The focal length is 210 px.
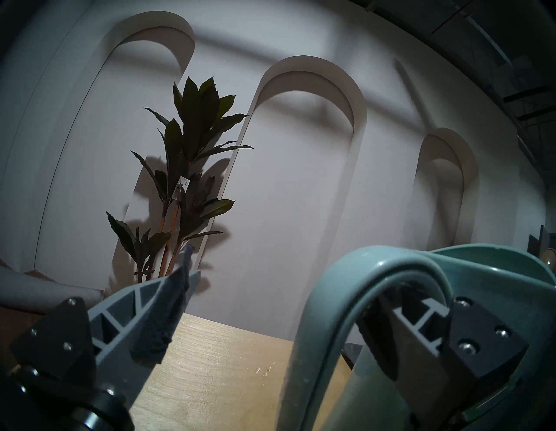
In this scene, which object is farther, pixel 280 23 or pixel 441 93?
pixel 441 93

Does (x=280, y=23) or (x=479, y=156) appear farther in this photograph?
(x=479, y=156)

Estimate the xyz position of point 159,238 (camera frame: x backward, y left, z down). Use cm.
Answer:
(-90.2, 50.5, 10.9)

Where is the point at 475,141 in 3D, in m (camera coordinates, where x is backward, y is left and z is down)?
(-1.627, -1.902, -0.678)

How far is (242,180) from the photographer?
1504 mm

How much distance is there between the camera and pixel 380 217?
143.6 cm

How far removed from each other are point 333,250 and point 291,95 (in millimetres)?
1199

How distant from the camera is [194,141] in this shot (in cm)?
103.0

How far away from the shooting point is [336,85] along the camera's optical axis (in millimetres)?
1608

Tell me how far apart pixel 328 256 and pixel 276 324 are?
2.113 ft

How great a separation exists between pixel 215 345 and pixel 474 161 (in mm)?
2456

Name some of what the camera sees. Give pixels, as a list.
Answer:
- loop handle (330, 300)

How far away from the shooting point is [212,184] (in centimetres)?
122.7

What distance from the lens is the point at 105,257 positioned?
4.387ft

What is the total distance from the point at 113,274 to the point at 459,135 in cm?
286.5

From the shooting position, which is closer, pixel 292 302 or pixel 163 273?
pixel 163 273

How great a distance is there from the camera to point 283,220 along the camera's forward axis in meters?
1.540

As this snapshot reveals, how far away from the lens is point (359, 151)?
4.684 feet
